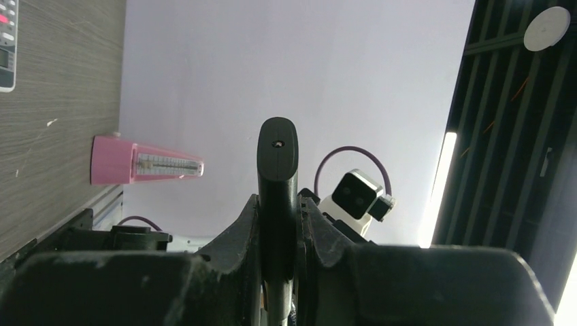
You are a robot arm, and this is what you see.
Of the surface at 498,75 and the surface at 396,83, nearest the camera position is the surface at 396,83.
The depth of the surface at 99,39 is 0.513 m.
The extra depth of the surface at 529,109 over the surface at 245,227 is 1.634 m.
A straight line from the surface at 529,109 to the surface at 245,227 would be 2.210 m long.
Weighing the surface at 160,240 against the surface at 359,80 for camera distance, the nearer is the surface at 160,240.
